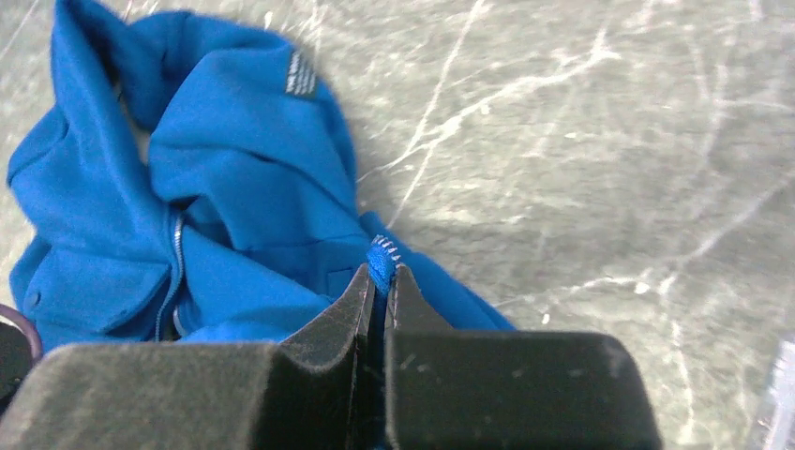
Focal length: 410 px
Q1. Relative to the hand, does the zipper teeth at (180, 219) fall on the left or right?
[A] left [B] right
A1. [A] left

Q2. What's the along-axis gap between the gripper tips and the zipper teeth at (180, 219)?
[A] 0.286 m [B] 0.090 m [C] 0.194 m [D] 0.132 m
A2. [D] 0.132 m

